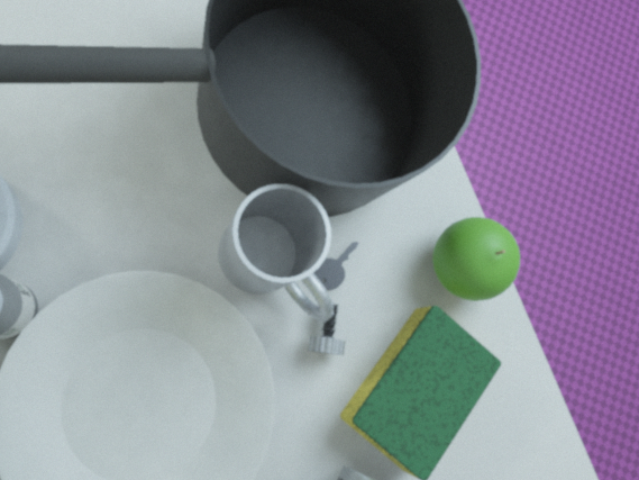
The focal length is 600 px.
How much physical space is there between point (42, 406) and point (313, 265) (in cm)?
21.8

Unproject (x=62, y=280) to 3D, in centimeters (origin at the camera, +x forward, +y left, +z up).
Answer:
(44.6, 19.3, -3.0)

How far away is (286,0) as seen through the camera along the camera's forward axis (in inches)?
20.31

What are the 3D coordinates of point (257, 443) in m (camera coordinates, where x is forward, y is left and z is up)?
(0.443, 0.046, -0.150)

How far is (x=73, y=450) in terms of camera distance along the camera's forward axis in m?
0.426

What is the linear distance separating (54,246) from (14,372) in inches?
3.76

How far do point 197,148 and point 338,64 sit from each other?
149mm

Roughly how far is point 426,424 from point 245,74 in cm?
32.0

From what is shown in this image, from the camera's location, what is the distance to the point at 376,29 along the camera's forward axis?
53.4 cm

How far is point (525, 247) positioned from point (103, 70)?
117.9cm

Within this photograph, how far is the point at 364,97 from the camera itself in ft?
1.749

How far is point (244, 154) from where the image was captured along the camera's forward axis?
0.413 metres

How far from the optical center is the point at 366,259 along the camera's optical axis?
0.513 m

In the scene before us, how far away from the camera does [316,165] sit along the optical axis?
0.510 metres

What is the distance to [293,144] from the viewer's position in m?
0.508

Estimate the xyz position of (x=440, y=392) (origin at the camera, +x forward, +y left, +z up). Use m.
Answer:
(0.471, -0.094, -0.119)

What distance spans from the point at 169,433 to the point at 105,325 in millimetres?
93

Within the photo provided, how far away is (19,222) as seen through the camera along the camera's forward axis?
430 mm
